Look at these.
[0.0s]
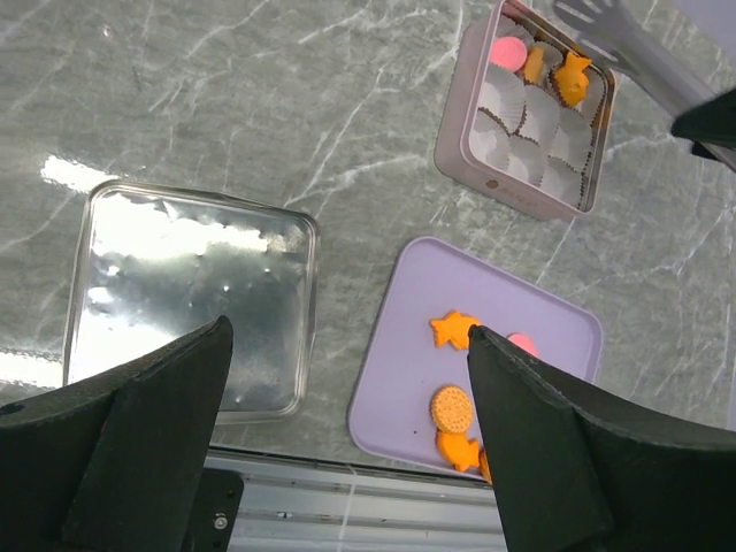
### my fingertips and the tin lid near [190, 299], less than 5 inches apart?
no

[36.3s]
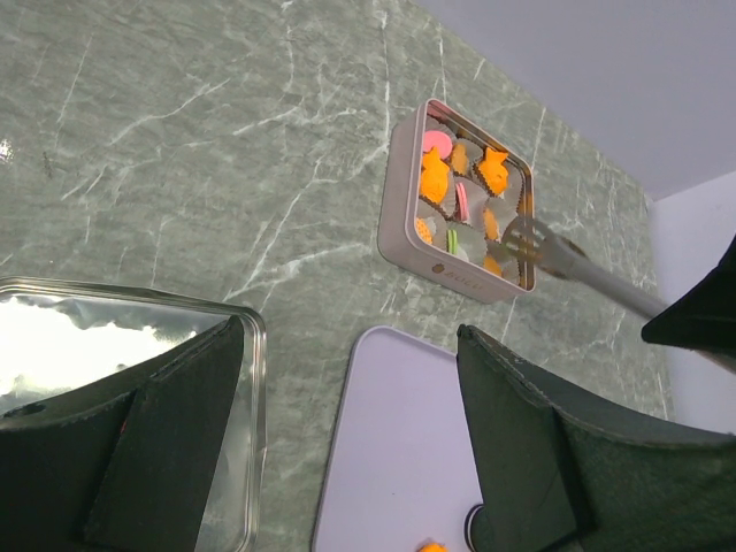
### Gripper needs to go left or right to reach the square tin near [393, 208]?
right

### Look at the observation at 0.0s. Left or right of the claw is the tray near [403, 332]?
right

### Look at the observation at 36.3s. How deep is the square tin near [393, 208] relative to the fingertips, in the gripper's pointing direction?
10 inches

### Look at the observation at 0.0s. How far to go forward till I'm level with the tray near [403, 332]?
6 inches

